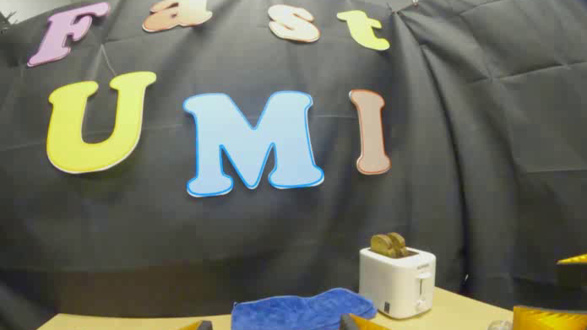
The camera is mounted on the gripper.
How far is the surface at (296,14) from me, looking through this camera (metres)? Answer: 0.937 metres
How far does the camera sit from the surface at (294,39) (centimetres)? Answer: 89.3 centimetres
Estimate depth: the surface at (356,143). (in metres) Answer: 0.855 metres
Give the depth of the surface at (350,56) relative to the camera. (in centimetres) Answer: 94.2 centimetres
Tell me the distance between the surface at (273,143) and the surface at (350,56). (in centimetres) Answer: 52.1 centimetres
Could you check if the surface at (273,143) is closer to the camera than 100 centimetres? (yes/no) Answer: yes
